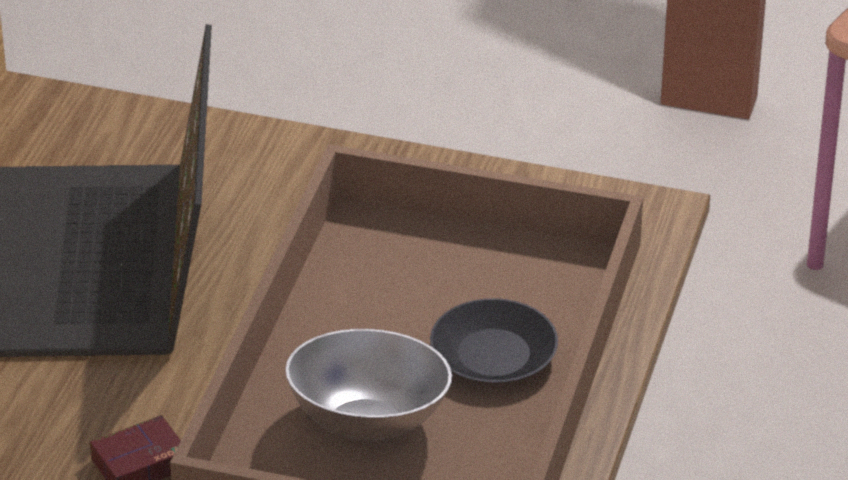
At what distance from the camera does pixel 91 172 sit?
3.787 metres

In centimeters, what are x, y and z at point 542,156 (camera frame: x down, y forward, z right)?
(-14.4, 517.0, 20.4)

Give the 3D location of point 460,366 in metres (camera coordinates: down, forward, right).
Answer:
(0.148, 3.500, 0.043)

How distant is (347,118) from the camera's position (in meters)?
5.255

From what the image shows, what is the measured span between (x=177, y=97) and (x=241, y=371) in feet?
6.251

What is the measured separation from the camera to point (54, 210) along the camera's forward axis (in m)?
3.727

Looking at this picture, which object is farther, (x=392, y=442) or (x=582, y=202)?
(x=582, y=202)

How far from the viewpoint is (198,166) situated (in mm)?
3445

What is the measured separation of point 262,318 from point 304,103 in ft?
5.949

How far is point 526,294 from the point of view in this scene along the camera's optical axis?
3615 millimetres

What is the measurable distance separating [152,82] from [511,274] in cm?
182.2

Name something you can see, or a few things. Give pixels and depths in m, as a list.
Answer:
- laptop [101,249]: 3.665 m
- plate [494,339]: 3.544 m

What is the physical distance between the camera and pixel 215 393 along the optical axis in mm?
3367

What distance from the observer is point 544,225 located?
370.0 centimetres

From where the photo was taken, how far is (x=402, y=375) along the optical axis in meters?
3.462

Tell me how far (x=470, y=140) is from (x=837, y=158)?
2.078 ft

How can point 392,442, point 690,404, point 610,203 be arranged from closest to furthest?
point 392,442
point 610,203
point 690,404

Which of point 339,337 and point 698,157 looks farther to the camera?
point 698,157
